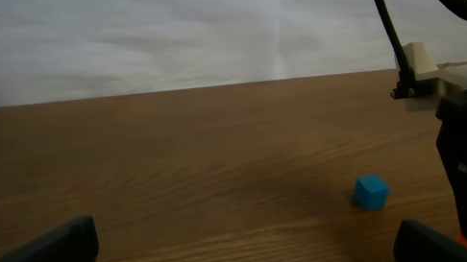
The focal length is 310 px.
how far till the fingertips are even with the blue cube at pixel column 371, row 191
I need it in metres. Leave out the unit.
0.205
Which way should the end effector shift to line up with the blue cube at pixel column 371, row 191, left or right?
right
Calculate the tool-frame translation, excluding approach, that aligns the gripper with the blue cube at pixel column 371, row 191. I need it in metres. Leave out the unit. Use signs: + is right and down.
[0.135, 0.143]
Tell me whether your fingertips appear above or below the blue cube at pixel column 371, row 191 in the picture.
below
